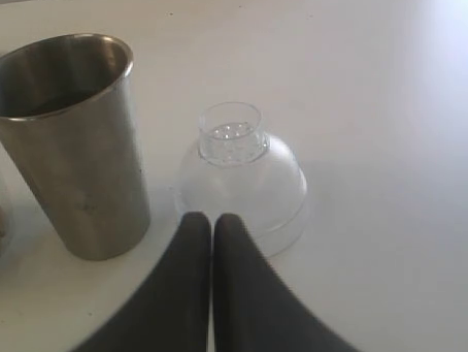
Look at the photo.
Sideways move to line up with the stainless-steel tumbler near (54, 99), please. (Unit: cm) Reply in plain English.
About 9.4 cm to the left.

What's the z-distance of the stainless-steel tumbler near (54, 99) from the camera, in cm? Reply in plain English.
The depth is 32.0 cm.

